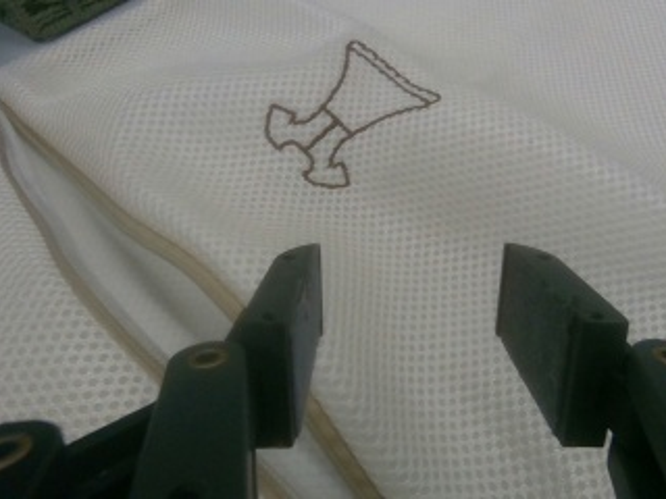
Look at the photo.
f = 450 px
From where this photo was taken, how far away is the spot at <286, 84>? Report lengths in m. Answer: Around 0.214 meters
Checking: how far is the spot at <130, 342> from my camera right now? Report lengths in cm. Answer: Around 17.1 centimeters
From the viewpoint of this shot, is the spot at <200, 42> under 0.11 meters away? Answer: No
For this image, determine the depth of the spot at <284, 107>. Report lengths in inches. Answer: Around 8.3 inches
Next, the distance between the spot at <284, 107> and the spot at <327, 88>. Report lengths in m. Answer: Around 0.022 meters
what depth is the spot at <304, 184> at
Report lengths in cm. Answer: Around 19.8 centimeters
